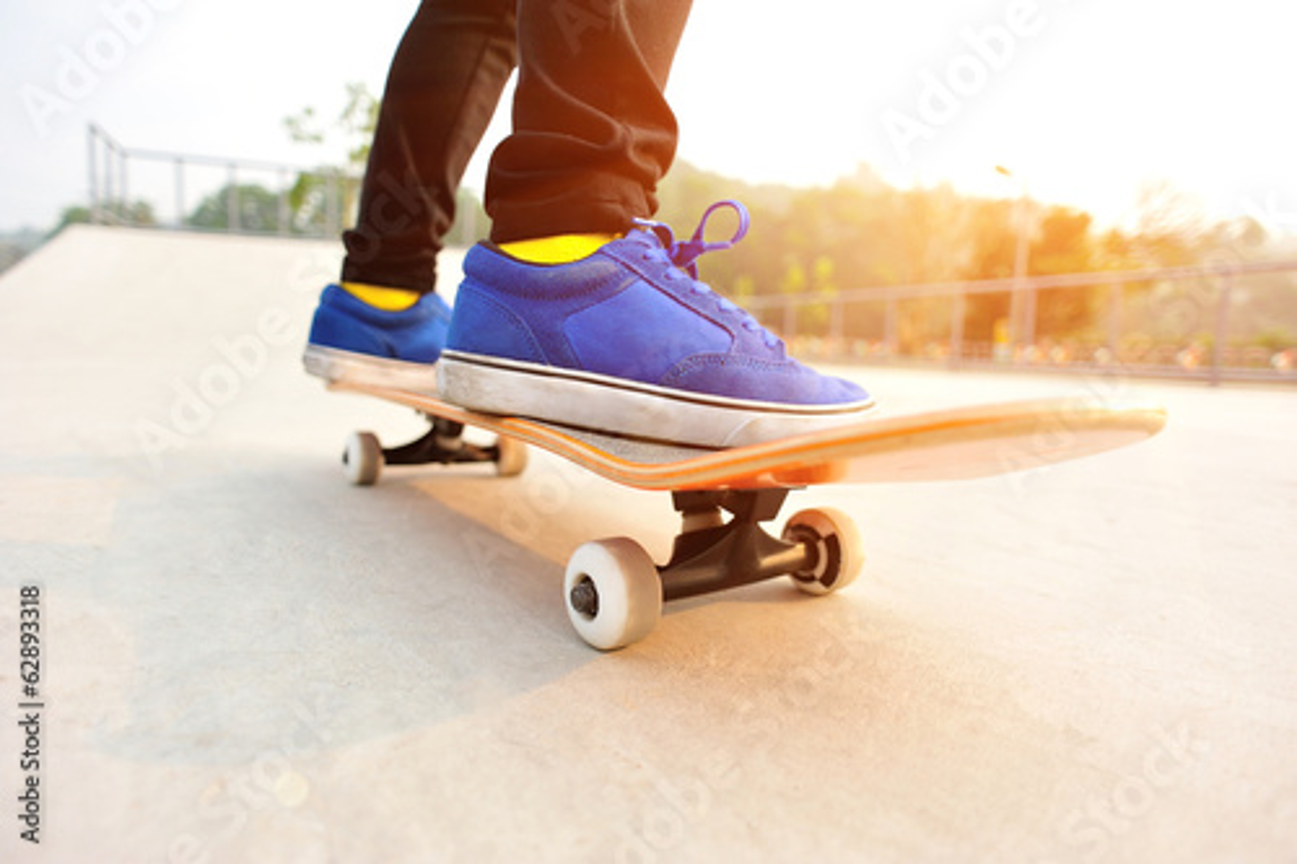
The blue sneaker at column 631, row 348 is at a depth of 50.9 cm.
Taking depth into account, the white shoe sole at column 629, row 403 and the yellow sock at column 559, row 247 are 11.9 cm apart.
